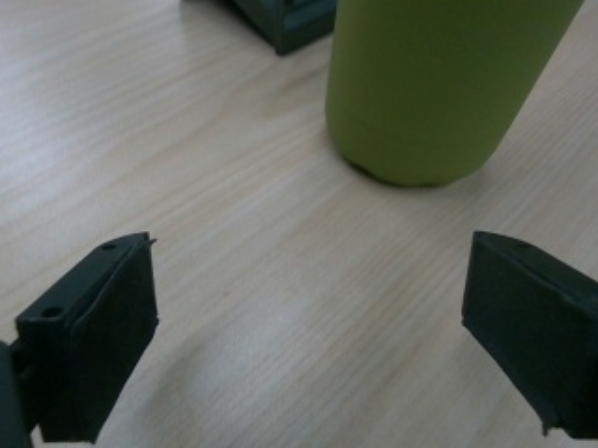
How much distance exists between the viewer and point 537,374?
7.7 centimetres

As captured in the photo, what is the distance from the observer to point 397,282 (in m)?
0.135

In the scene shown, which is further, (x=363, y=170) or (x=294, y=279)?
(x=363, y=170)

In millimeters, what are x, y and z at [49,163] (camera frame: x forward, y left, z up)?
(158, 100, 24)

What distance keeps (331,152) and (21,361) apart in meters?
0.134

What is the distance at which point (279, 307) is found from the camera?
0.127 metres

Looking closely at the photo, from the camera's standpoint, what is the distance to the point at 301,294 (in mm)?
130

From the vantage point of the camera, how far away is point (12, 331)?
0.379 ft

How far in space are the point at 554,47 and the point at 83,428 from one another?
156mm

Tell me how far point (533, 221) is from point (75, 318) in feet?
0.508

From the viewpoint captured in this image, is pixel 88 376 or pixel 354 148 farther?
pixel 354 148

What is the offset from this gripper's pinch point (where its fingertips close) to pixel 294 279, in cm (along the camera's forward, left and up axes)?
(1.9, 0.5, -1.0)

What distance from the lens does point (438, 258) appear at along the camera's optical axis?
0.142 meters

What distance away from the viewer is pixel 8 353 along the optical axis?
58mm

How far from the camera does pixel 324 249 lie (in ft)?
0.463

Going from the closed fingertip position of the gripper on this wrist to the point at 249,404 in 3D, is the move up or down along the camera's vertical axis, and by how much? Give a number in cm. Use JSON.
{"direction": "down", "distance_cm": 4.1}

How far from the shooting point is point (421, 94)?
0.127 meters

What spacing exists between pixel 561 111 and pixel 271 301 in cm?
17.0

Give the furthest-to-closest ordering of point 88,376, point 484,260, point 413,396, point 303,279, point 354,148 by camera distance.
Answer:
point 354,148 > point 303,279 > point 413,396 > point 484,260 > point 88,376

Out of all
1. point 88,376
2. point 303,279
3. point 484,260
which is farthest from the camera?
point 303,279

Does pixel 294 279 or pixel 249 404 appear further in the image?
pixel 294 279

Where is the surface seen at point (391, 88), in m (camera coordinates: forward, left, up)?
(0.130, -0.029, 0.043)

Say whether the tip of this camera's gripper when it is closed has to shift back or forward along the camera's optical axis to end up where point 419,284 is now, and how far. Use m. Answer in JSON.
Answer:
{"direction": "forward", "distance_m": 0.021}

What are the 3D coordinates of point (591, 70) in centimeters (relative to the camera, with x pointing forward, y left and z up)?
(22.2, -15.5, 8.2)

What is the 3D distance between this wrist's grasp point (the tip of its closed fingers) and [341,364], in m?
0.034

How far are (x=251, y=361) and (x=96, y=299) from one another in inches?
2.26

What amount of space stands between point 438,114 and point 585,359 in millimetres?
85
